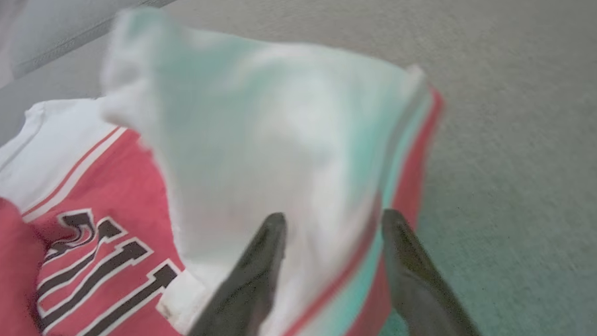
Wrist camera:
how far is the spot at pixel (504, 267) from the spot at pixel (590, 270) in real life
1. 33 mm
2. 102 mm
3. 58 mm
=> 1.
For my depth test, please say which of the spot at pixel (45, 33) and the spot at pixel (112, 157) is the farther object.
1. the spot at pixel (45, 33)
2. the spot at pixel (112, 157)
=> 1.
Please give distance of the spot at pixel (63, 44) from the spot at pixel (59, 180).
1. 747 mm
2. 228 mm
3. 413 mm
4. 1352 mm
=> 3.
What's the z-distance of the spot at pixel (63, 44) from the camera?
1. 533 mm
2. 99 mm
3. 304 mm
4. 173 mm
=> 1.
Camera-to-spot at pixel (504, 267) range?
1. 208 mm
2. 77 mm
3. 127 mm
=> 3.
